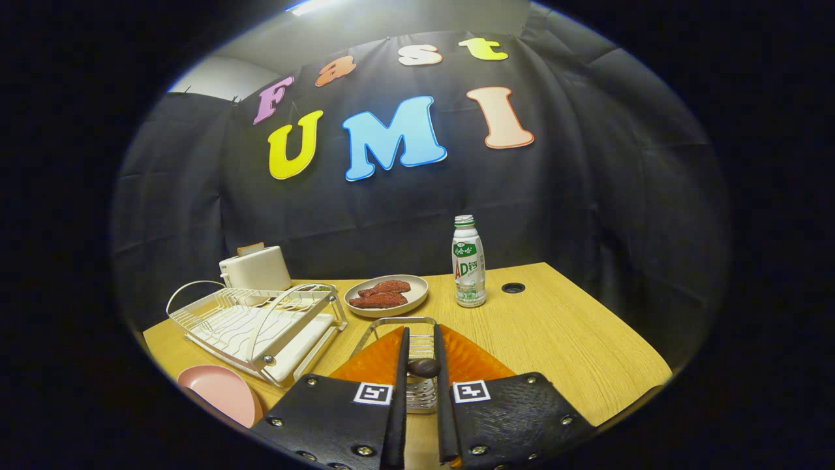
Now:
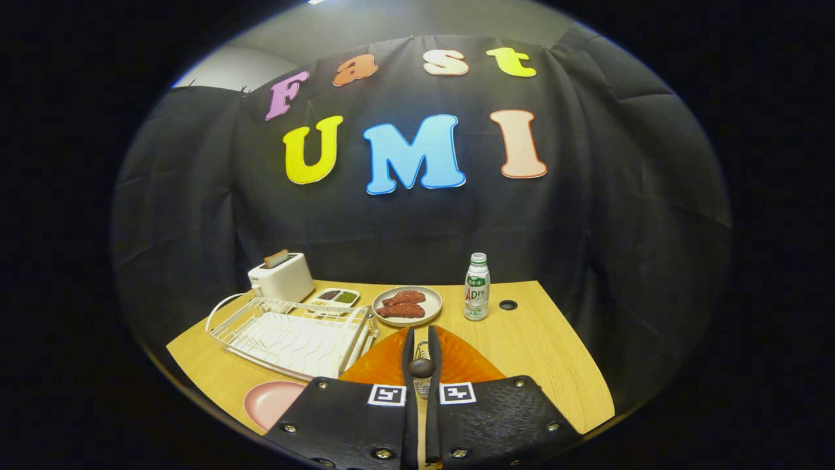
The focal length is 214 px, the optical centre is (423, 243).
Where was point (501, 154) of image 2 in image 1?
[482, 127]
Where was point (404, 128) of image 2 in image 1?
[381, 113]
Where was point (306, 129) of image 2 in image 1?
[289, 127]
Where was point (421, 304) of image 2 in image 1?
[405, 293]
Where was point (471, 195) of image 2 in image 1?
[455, 171]
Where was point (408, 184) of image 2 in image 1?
[387, 165]
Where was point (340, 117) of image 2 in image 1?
[321, 112]
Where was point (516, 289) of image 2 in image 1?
[522, 271]
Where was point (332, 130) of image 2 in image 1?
[312, 124]
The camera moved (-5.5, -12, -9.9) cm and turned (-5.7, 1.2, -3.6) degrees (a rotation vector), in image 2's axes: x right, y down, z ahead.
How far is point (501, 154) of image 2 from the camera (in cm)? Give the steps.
Same point in image 1: (482, 127)
Lens distortion: too large to triangulate
Depth by eye ≈ 61.7 cm
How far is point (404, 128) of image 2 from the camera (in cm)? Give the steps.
Same point in image 1: (381, 113)
Lens distortion: too large to triangulate
Depth by eye ≈ 64.1 cm
